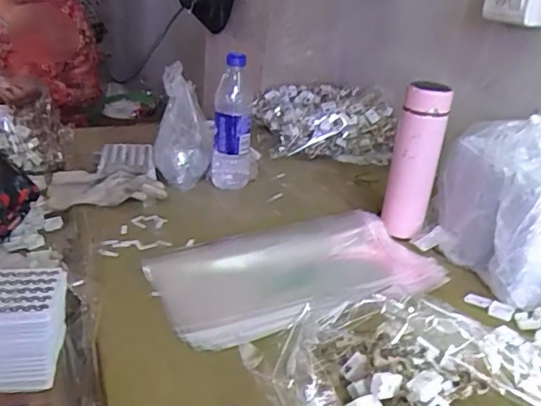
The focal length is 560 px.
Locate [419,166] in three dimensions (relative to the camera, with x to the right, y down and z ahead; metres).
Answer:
(0.209, -0.052, 0.791)

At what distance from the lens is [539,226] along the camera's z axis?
0.633 meters

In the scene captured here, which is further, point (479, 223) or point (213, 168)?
point (213, 168)

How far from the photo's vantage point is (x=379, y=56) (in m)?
1.310

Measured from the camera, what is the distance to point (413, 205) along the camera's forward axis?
82.1 centimetres

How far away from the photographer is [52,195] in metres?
0.902

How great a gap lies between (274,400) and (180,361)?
117mm

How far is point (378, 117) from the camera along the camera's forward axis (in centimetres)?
108.4

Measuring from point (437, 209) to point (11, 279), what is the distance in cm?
59.3

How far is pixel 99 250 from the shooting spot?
731 mm

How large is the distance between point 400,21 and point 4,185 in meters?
0.900

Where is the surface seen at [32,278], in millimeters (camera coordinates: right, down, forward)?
(-254, 81, 586)

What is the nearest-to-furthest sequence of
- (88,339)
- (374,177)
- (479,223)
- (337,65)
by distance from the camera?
1. (88,339)
2. (479,223)
3. (374,177)
4. (337,65)

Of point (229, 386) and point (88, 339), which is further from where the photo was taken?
point (88, 339)

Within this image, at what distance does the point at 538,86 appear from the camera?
818 mm

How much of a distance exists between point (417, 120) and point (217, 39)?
0.802 metres

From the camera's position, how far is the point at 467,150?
770mm

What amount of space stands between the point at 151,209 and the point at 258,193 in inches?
7.64

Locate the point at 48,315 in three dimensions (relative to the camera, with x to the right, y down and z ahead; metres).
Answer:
(-0.219, 0.111, 0.542)

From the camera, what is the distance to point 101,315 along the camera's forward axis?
2.022ft

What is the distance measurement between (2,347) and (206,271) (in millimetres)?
250

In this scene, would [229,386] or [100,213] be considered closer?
[229,386]

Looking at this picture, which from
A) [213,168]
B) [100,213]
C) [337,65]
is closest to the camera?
[100,213]
